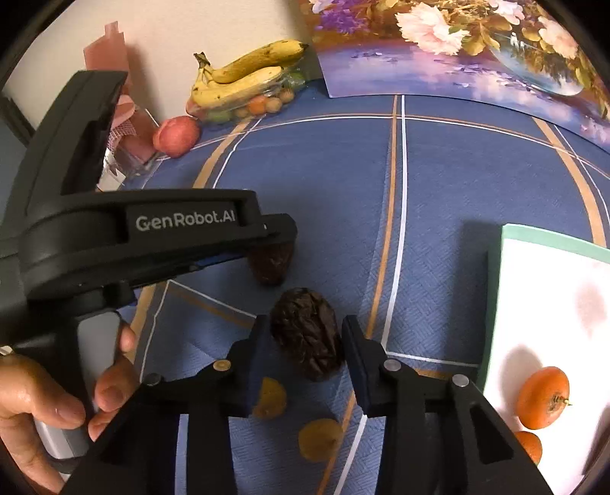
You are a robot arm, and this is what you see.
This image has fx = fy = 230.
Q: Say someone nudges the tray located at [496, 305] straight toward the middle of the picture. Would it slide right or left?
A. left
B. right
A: A. left
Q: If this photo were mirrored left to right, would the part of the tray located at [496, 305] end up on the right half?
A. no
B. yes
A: A. no
